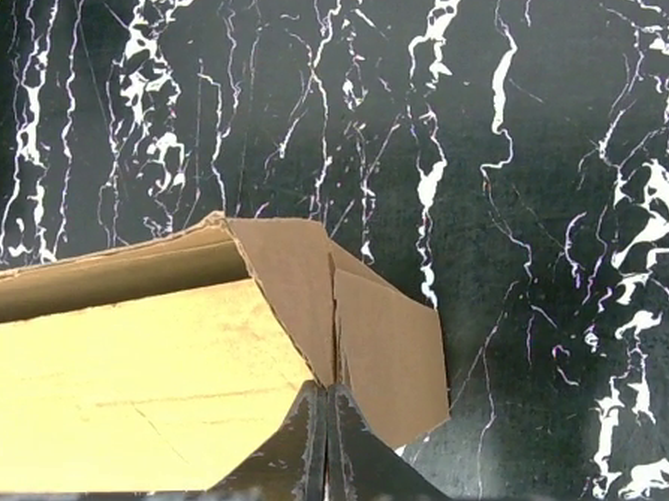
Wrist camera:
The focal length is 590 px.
finger-to-cardboard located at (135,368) gap (meters): 0.071
